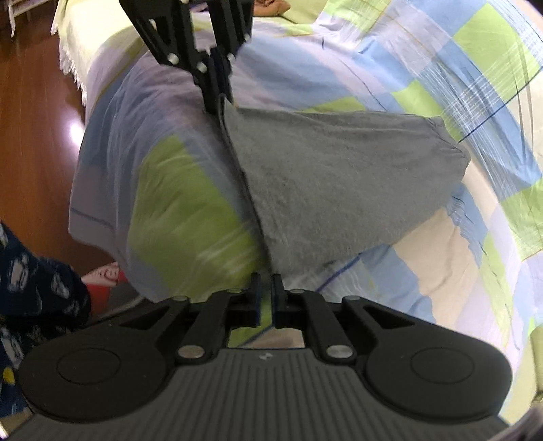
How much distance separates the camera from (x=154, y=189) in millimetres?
191

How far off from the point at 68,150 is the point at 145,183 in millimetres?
901

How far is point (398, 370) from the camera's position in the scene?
0.04 m

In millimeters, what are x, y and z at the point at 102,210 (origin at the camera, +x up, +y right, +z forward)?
(11, -224, 296)

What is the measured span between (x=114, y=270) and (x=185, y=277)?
0.47m

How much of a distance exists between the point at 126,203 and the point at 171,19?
18.0cm

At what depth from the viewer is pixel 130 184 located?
0.22m

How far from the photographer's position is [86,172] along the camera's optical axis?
0.27 metres

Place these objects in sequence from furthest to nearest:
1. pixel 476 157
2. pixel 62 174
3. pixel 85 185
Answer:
pixel 62 174 > pixel 476 157 > pixel 85 185

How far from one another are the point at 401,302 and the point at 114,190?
329 millimetres

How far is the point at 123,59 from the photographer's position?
0.23m

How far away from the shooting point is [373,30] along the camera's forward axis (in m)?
0.43

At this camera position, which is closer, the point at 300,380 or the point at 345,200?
the point at 300,380

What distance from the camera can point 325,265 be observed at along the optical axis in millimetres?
196

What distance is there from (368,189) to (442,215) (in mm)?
146

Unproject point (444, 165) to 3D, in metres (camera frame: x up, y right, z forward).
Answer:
(0.093, 0.308, 0.356)

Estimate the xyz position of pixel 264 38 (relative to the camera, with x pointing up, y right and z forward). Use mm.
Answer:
(292, -2, 337)

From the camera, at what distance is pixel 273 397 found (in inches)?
1.62

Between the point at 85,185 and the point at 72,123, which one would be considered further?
the point at 72,123

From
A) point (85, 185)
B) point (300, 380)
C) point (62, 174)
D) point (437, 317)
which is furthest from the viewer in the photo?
point (62, 174)

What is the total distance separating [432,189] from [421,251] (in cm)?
11.5

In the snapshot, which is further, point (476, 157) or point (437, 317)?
point (476, 157)

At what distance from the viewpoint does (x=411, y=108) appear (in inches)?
16.93
